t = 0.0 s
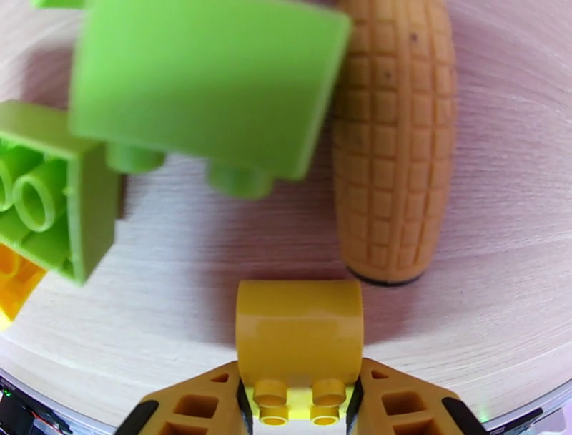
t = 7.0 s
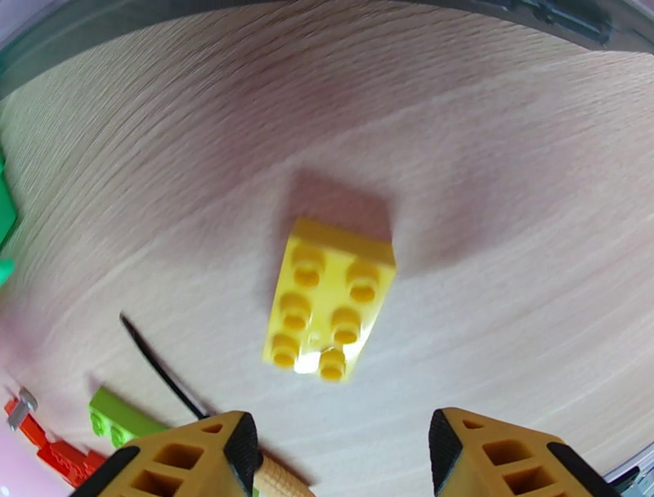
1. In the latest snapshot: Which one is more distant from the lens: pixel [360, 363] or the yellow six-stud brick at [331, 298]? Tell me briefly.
Farther: pixel [360, 363]
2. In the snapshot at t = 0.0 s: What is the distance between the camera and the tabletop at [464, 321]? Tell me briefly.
Roughly 94 millimeters from the viewpoint.
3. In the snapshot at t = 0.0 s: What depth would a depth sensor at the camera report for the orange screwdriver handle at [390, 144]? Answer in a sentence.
That's 42 millimeters.
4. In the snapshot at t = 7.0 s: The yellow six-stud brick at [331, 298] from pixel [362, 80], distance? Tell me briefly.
roughly 65 millimeters
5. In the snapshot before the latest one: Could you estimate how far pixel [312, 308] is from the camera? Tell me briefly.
Looks like 71 millimeters.
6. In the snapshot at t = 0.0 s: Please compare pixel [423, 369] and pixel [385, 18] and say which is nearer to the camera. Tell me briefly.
Pixel [385, 18], I think.
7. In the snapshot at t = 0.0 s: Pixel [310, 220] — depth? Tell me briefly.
Depth: 72 millimeters.
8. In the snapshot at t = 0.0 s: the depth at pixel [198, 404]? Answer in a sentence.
The depth is 69 millimeters.
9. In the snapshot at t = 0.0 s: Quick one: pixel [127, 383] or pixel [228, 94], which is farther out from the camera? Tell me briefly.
Farther: pixel [127, 383]
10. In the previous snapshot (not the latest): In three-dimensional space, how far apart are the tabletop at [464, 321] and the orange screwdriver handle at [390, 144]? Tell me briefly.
86 millimeters or so.
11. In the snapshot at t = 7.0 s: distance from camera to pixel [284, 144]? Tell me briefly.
Roughly 102 millimeters from the viewpoint.
